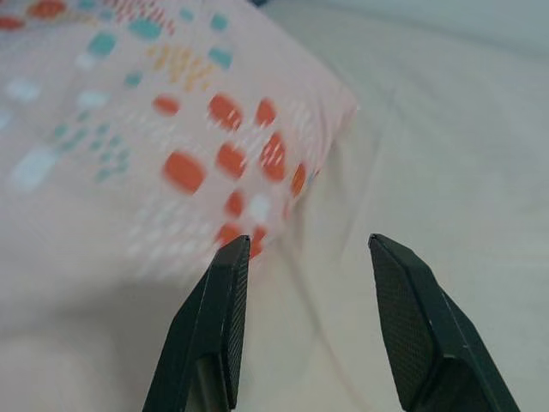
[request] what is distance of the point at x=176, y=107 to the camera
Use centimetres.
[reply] 28.3
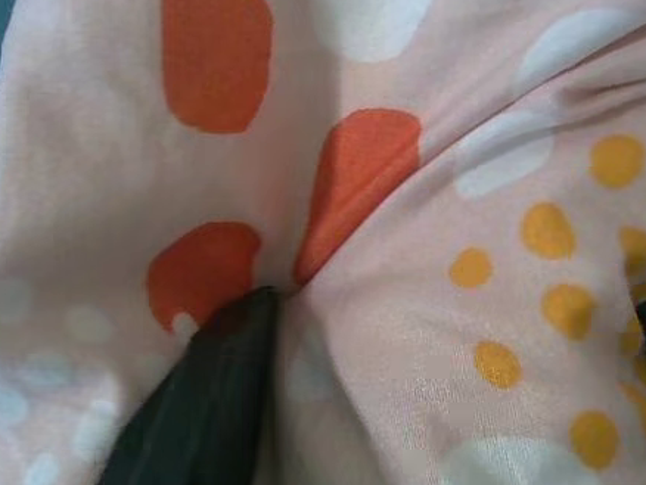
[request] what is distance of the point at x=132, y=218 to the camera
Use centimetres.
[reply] 8.4
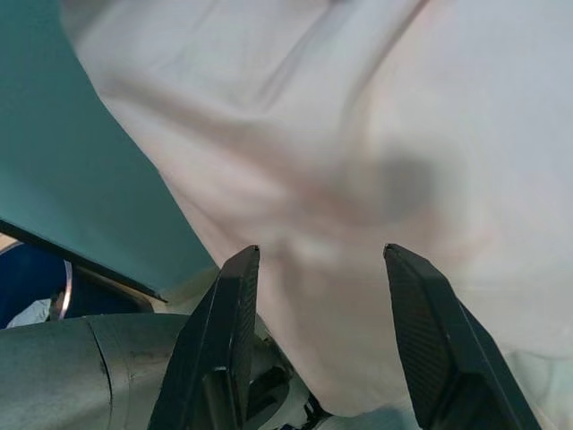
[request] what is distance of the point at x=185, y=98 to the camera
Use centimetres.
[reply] 14.3
